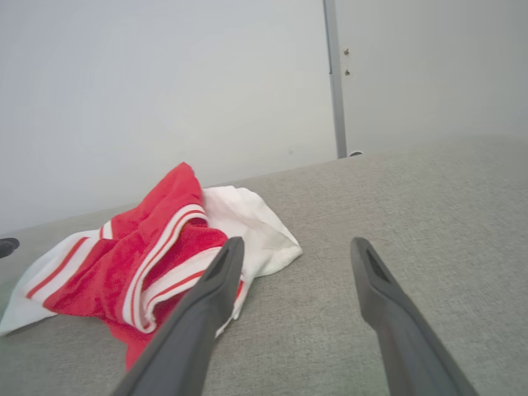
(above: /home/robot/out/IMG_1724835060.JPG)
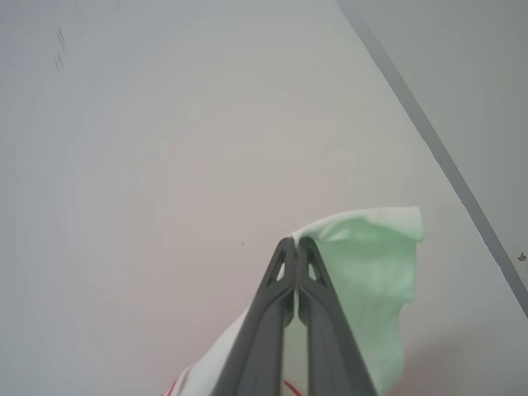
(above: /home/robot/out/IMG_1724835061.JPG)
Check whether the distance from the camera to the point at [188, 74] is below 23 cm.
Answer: No.
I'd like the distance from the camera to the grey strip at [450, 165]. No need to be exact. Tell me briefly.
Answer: It's roughly 32 cm from the lens.
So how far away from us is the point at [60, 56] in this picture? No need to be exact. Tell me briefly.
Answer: Its depth is about 37 cm.
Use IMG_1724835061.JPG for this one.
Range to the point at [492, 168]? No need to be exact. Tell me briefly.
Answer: 31 cm.
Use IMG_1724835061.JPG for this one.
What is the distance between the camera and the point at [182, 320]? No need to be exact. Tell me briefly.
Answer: 37 cm from the camera.
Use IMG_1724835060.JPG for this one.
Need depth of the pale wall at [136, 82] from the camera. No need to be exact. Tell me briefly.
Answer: 51 cm from the camera.
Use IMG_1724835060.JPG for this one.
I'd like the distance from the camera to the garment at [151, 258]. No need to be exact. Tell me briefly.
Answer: Around 19 cm.
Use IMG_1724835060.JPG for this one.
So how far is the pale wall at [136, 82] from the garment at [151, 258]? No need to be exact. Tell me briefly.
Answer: Best guess: 43 cm.
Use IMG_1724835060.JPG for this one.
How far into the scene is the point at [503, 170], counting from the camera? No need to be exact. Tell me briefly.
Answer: I'd estimate 27 cm.
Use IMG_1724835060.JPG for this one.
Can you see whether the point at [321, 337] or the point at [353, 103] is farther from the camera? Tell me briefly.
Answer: The point at [353, 103] is further away.
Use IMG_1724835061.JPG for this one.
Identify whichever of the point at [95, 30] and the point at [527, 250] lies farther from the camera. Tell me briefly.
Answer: It would be the point at [95, 30].
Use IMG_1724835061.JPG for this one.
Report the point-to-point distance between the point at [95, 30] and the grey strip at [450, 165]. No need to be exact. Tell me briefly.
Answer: Estimated: 49 cm.
